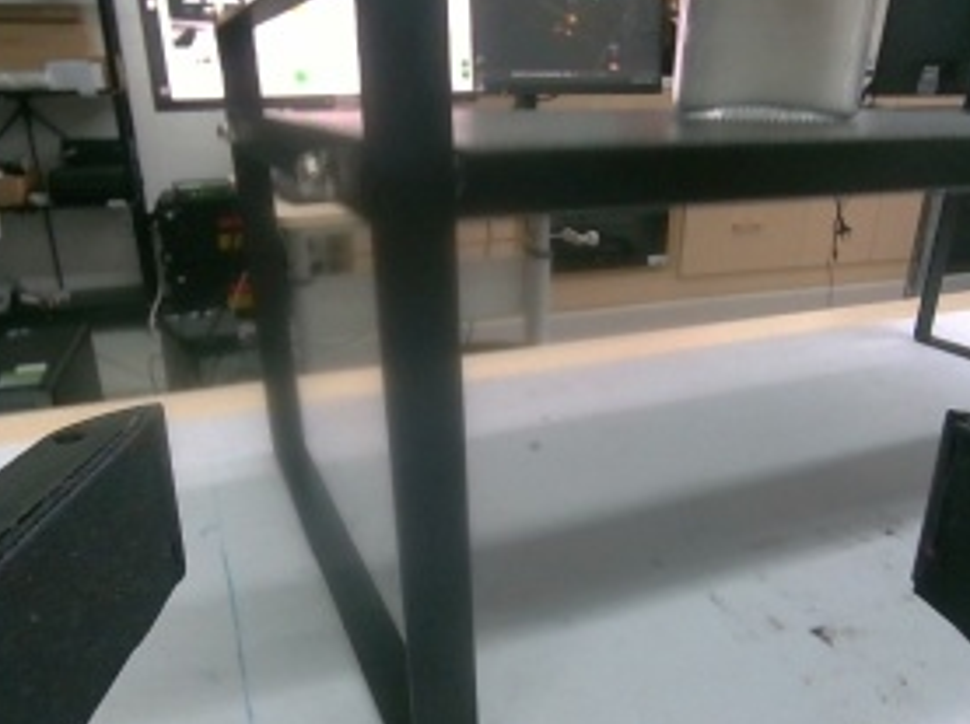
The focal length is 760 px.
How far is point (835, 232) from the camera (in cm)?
285.0
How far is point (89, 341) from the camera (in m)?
1.580
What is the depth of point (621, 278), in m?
2.719
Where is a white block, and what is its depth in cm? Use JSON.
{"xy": [775, 40], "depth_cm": 23.8}
